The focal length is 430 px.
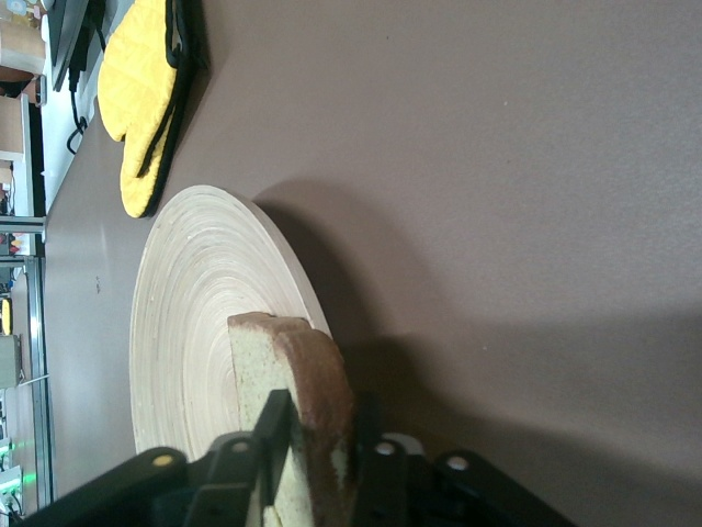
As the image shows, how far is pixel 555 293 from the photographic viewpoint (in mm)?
147

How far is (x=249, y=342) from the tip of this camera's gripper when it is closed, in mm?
64

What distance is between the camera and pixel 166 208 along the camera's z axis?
1.007 feet

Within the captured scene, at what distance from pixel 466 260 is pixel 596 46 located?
0.085 metres

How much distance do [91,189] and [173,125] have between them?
420mm

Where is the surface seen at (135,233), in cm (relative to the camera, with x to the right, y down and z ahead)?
(-27.2, -4.0, 52.6)

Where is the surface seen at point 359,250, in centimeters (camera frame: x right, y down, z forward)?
(0.3, -0.7, 22.2)

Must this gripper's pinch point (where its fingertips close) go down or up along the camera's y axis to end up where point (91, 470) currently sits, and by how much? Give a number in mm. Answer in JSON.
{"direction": "down", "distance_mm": 308}

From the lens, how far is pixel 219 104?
34.3cm

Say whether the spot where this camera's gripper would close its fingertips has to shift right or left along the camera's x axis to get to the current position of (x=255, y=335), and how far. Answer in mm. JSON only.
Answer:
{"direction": "left", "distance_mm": 35}

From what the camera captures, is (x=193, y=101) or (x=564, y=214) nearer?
(x=564, y=214)

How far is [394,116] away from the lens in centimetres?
20.3

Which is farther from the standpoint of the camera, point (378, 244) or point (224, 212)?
point (224, 212)

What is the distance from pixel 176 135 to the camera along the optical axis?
410 millimetres

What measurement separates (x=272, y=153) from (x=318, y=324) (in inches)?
5.92

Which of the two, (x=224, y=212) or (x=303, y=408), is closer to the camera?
(x=303, y=408)

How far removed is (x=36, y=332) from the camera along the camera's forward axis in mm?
1270

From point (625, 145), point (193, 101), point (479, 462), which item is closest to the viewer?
point (479, 462)

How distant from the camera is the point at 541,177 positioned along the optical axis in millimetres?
151

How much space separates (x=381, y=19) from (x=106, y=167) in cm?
57.4

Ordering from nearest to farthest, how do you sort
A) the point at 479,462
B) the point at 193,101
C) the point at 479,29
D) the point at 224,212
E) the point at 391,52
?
1. the point at 479,462
2. the point at 479,29
3. the point at 391,52
4. the point at 224,212
5. the point at 193,101

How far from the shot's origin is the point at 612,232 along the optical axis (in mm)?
134

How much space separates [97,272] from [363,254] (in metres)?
0.642

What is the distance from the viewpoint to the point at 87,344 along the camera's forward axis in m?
0.771

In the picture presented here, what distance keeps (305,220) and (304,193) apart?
16 mm

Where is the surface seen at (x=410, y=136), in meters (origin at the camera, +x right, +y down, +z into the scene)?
(0.026, -0.059, 0.195)

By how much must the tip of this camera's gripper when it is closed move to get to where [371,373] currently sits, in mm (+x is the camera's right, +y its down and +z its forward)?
(20, -4, 53)
